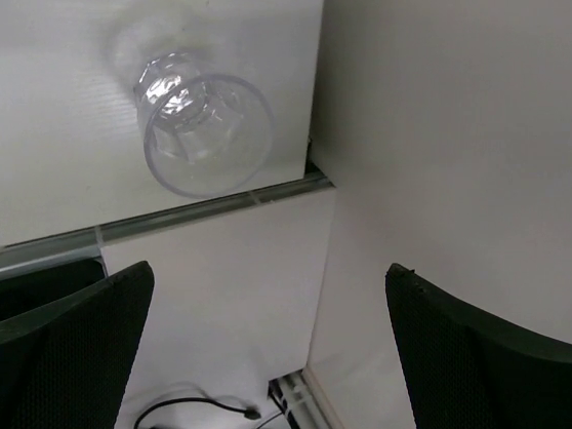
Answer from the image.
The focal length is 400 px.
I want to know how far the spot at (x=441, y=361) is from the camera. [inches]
4 inches.
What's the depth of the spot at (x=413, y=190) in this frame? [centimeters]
26 centimeters.
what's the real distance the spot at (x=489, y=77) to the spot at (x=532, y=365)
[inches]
7 inches.
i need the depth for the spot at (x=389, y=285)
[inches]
6 inches.
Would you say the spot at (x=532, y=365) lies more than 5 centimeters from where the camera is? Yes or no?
Yes.
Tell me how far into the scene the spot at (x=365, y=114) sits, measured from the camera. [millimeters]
282 millimeters.
